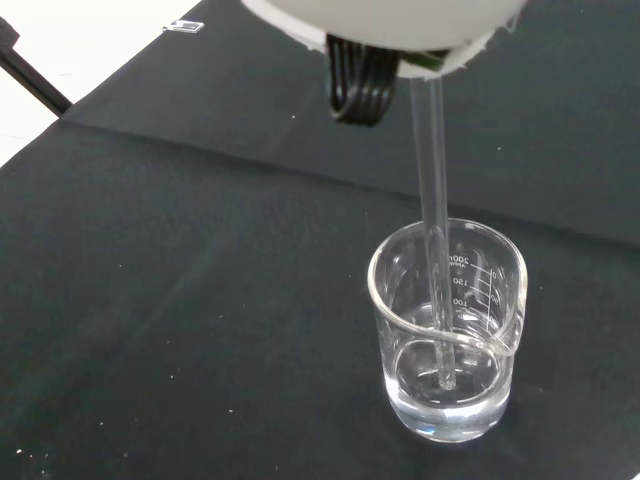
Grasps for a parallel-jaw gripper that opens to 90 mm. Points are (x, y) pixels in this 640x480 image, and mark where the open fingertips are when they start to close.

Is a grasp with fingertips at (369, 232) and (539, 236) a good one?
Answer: No

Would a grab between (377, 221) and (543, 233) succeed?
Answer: No

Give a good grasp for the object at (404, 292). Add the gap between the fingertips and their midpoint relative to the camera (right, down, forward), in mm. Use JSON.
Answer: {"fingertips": [[350, 309], [545, 314]], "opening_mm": 89, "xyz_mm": [57, 33, 287]}

